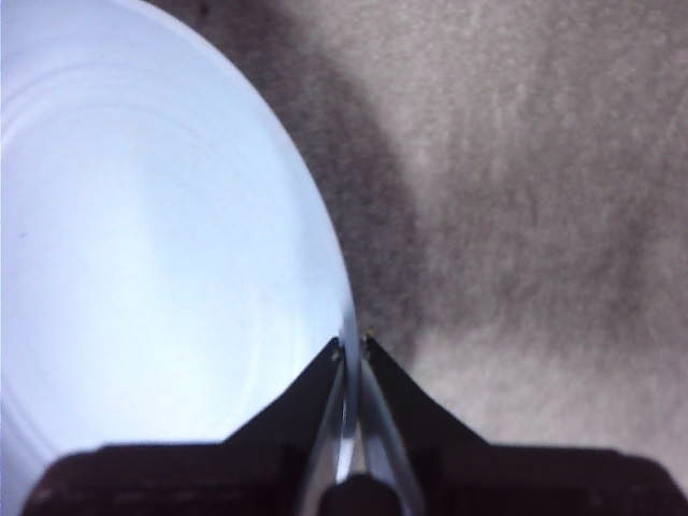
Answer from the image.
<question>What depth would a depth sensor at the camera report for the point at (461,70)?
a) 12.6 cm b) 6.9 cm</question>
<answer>a</answer>
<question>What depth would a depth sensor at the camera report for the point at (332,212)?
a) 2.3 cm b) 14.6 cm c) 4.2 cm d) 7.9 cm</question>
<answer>b</answer>
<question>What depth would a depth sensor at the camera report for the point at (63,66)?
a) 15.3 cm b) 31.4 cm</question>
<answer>a</answer>
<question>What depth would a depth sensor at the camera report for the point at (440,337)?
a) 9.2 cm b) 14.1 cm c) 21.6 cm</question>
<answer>b</answer>
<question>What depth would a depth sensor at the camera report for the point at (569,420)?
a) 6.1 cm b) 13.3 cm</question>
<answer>b</answer>
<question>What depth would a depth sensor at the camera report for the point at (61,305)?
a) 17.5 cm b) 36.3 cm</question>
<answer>a</answer>
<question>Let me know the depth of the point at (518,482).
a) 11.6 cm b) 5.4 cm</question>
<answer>b</answer>
